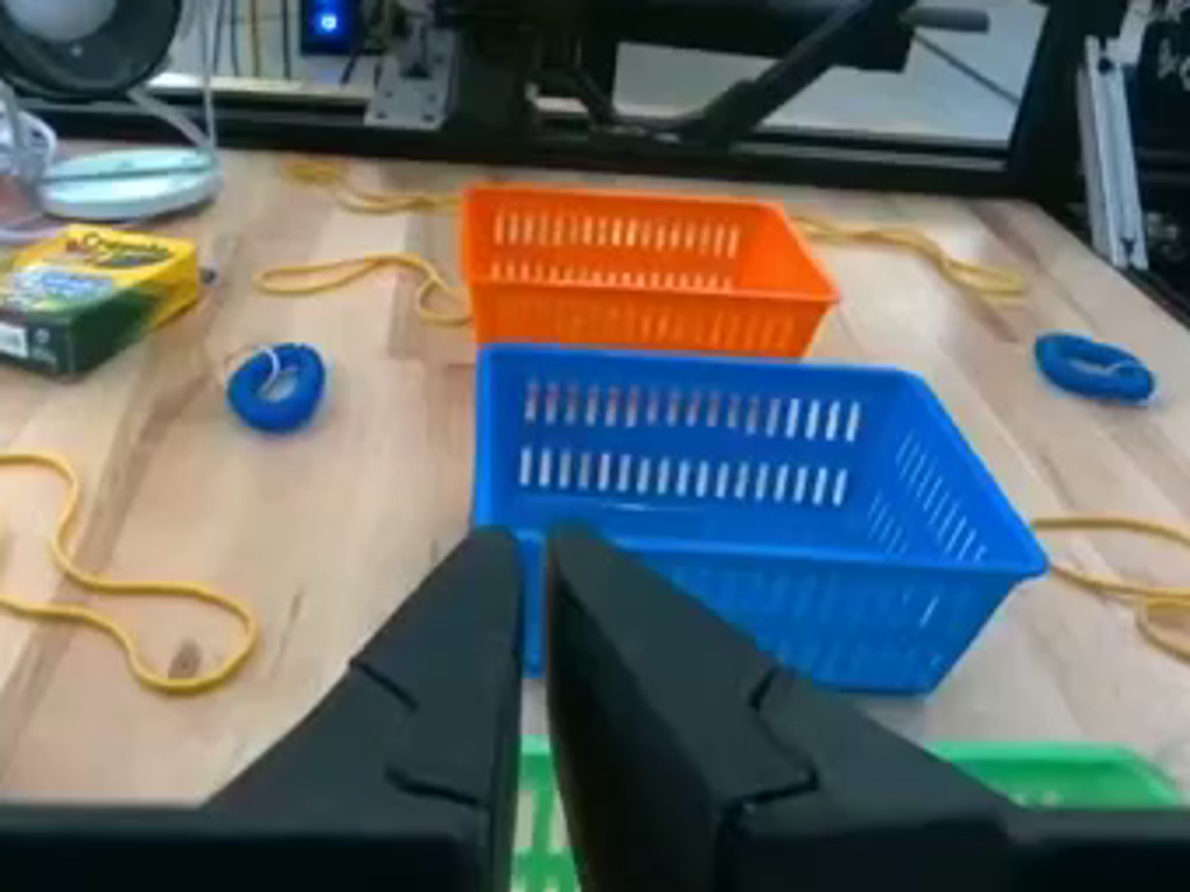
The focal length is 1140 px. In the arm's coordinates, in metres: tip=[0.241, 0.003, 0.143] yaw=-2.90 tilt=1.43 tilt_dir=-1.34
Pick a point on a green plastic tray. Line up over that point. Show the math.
Green plastic tray: pixel (1037, 774)
Where the gripper would land: below the picture
Gap right in the picture ≈ 0.124 m
Gap up in the picture ≈ 0.083 m
Picture right, in the arm's axes = (cos(yaw), sin(yaw)) = (cos(-2.90), sin(-2.90)) = (-0.971, -0.239)
Picture up, in the arm's axes = (-sin(yaw), cos(yaw)) = (0.239, -0.971)
Move = gap right × picture right + gap up × picture up = 0.124 × (-0.971, -0.239) + 0.083 × (0.239, -0.971) = (-0.101, -0.110) m
Target = tip + move = (0.241, 0.003) + (-0.101, -0.110) = (0.140, -0.107) m
Length of the move = √((-0.101)² + (-0.110)²) = 0.149 m
Lined up already (within 0.02 m)? 0.149 ≥ 0.02, so no
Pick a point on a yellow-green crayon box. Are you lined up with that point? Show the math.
Yellow-green crayon box: pixel (50, 309)
Where the gripper would land: below the picture
Gap right in the picture ≈ -0.160 m
Gap up in the picture ≈ 0.333 m
Picture right, in the arm's axes = (cos(yaw), sin(yaw)) = (cos(-2.90), sin(-2.90)) = (-0.971, -0.239)
Picture up, in the arm's axes = (-sin(yaw), cos(yaw)) = (0.239, -0.971)
Move = gap right × picture right + gap up × picture up = -0.160 × (-0.971, -0.239) + 0.333 × (0.239, -0.971) = (0.235, -0.285) m
Target = tip + move = (0.241, 0.003) + (0.235, -0.285) = (0.476, -0.282) m
Length of the move = √(0.235² + (-0.285)²) = 0.369 m
Lined up (within 0.02 m)? 0.369 ≥ 0.02, so no
